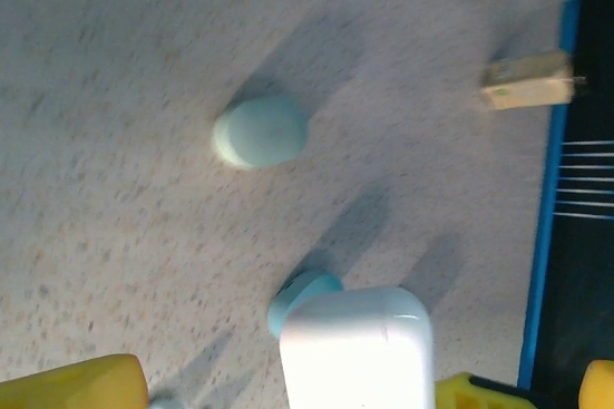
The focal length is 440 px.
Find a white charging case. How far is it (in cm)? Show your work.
Position in the image: (357, 347)
Opposite edges: (287, 386), (432, 371)
Size in the image = √((432 - 287)² + (386 - 371)²) = 146 px
Physical size ≈ 4.1 cm
Depth = focal length × physical size / size in the image = 440 × 4.1 / 146 = 12.4 cm
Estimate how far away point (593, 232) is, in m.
0.64
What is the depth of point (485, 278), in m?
0.52
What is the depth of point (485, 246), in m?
0.52
